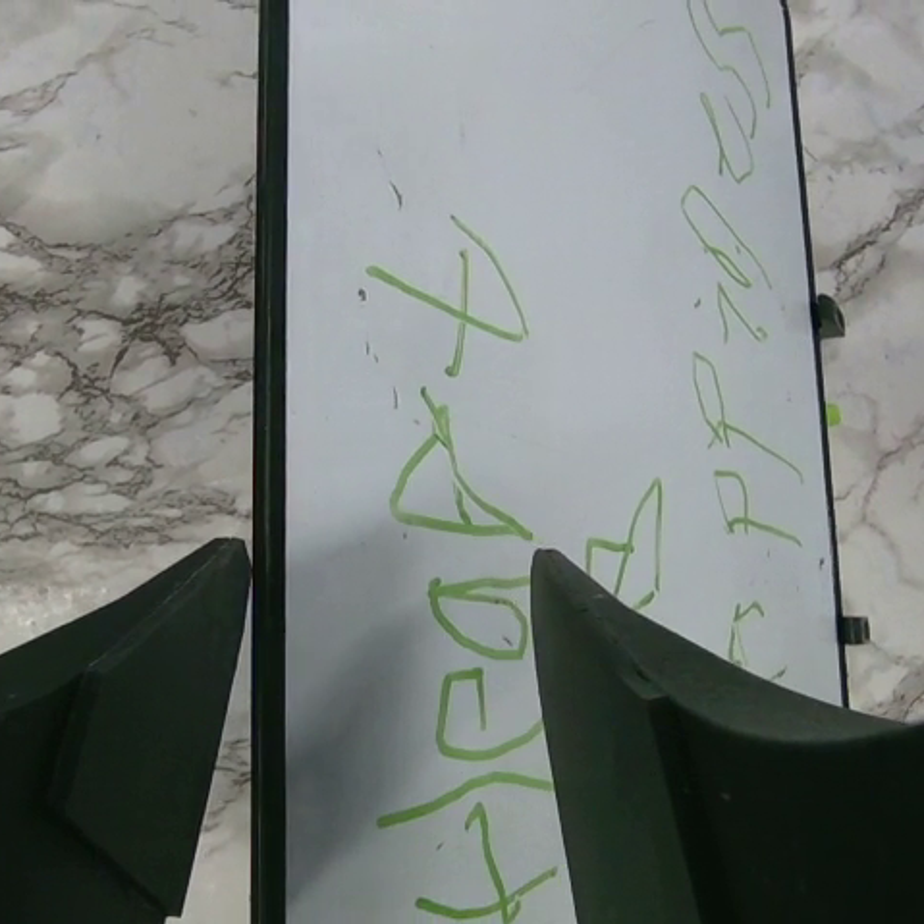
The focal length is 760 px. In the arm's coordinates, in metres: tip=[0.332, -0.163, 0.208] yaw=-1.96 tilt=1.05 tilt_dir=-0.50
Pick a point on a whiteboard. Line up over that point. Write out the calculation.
Whiteboard: at (546, 336)
Spot straight below the gripper: (363, 571)
Gap right in the image ≈ 0.059 m
Gap up in the image ≈ 0.072 m
Image right, in the arm's axes = (cos(yaw), sin(yaw)) = (cos(-1.96), sin(-1.96)) = (-0.379, -0.925)
Image up, in the arm's axes = (-sin(yaw), cos(yaw)) = (0.925, -0.379)
Move = gap right · image right + gap up · image up = 0.059 · (-0.379, -0.925) + 0.072 · (0.925, -0.379) = (0.044, -0.082) m
Goal = tip + move = (0.332, -0.163) + (0.044, -0.082) = (0.376, -0.245) m
Distance to move = √(0.044² + (-0.082)²) = 0.093 m
Lined up to begin with (within 0.02 m)? 0.093 ≥ 0.02, so no
